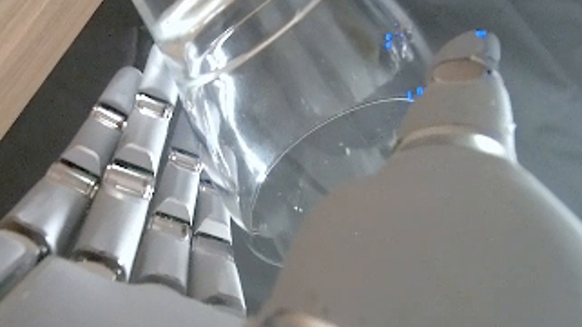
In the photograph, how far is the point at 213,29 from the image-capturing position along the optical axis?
0.120 m

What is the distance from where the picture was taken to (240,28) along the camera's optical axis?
0.394 feet

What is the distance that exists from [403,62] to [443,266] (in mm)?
76

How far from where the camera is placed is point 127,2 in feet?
1.499

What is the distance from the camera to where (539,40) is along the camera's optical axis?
749 mm

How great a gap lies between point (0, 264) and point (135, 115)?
0.079 metres

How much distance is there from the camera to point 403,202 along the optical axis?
0.233 feet

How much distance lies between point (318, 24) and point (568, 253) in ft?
0.256

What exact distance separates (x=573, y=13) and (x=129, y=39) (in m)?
0.702

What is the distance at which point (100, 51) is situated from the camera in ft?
1.439

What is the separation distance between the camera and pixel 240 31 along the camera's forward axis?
0.395ft

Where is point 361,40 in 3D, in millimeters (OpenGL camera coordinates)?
(18, 32, -124)

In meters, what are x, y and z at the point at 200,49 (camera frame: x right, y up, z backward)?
(-0.028, 0.032, -0.122)

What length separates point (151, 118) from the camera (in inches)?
5.28

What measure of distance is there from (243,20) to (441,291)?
0.087 m

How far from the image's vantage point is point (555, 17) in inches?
30.04

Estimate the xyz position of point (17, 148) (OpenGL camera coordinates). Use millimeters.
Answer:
(-302, 18, -391)

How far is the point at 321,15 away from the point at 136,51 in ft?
1.300

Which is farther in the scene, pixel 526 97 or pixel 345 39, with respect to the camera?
pixel 526 97
